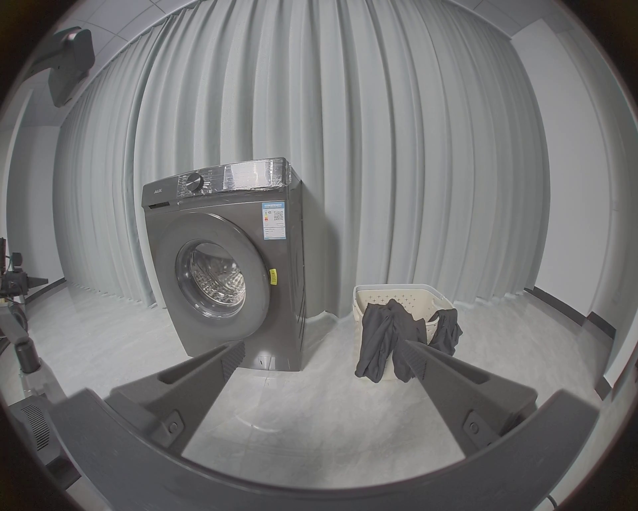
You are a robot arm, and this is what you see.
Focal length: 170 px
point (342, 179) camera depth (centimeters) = 84.8
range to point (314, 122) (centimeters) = 77.9
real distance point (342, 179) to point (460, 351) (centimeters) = 112.4
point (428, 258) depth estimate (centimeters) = 98.9
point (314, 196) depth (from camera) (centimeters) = 88.4
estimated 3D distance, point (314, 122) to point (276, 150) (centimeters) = 25.2
